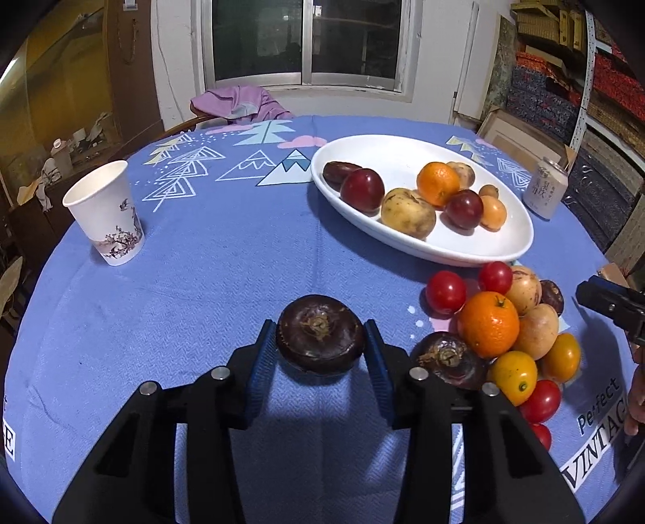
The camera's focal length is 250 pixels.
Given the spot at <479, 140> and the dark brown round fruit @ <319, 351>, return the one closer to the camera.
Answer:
The dark brown round fruit @ <319, 351>.
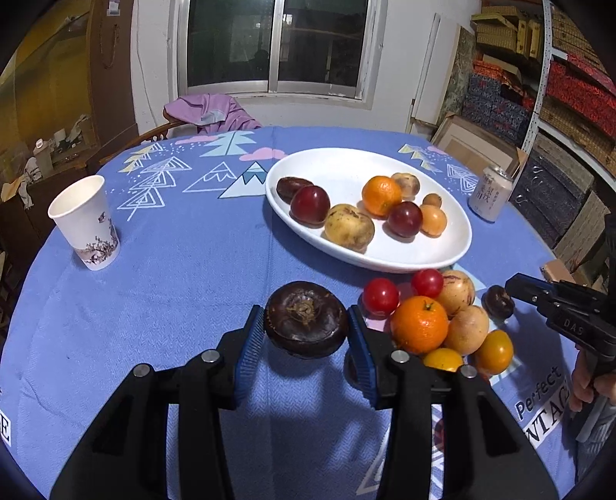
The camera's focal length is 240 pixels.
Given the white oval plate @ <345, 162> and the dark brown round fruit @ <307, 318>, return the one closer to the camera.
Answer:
The dark brown round fruit.
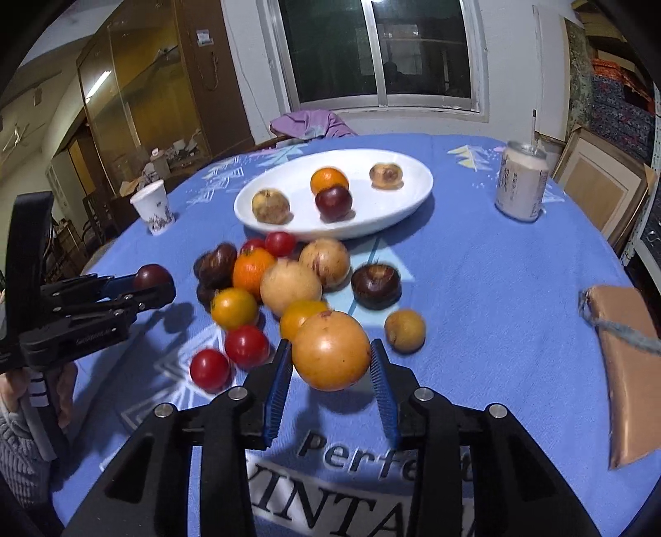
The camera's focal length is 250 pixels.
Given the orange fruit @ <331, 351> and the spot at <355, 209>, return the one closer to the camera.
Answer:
The orange fruit @ <331, 351>.
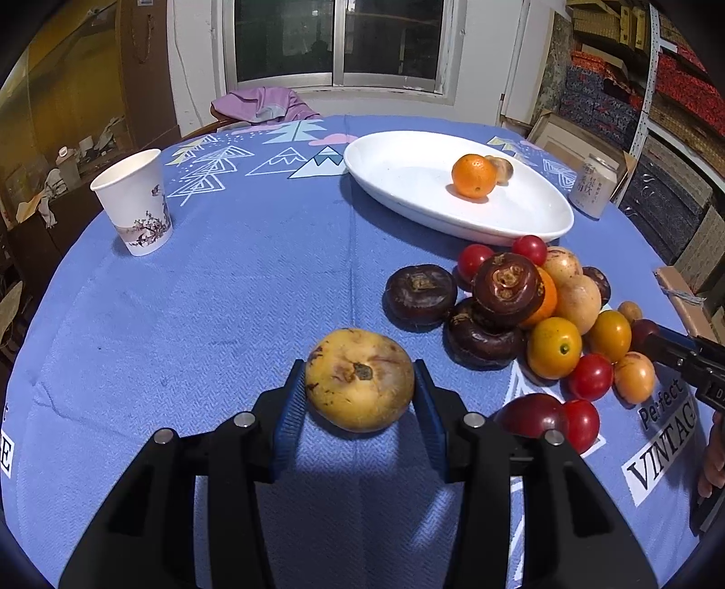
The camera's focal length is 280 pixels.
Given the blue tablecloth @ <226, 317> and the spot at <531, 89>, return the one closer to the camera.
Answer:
The blue tablecloth @ <226, 317>.
